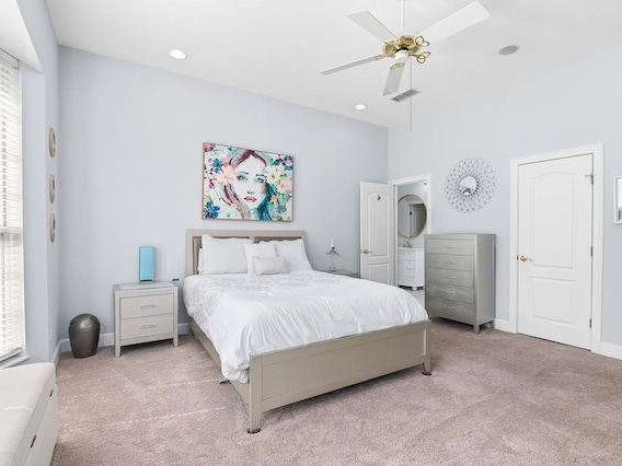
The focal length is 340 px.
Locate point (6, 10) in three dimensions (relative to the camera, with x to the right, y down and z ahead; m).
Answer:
(-1.67, -1.22, 1.89)

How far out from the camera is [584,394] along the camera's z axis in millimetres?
2438

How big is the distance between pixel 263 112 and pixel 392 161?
232 cm

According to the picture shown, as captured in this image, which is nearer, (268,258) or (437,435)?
(437,435)

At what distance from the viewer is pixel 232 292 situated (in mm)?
2631

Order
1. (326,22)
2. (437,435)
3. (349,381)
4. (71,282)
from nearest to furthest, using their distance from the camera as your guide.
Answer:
(437,435), (349,381), (326,22), (71,282)

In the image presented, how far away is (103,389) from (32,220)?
1337 mm

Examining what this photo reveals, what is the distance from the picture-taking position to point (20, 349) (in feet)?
7.90

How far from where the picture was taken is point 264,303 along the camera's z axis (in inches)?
88.6

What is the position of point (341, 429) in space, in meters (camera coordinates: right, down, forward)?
(0.18, 1.17, 2.02)

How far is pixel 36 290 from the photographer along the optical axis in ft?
8.21

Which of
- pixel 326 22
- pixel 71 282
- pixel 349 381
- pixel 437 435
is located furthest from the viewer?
pixel 71 282

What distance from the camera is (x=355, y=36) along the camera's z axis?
3.06 meters

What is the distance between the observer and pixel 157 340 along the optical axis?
357cm

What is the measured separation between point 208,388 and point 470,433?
178cm

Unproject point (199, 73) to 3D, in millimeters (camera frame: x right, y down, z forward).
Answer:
(-1251, -1795, 3859)

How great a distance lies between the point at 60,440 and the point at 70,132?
2.75m

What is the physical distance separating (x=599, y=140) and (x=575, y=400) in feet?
8.15

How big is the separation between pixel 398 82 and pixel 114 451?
10.3 ft

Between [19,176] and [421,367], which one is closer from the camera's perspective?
[19,176]

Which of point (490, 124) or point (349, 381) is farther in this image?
point (490, 124)

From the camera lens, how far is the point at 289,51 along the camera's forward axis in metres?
3.35

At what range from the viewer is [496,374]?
2787 millimetres
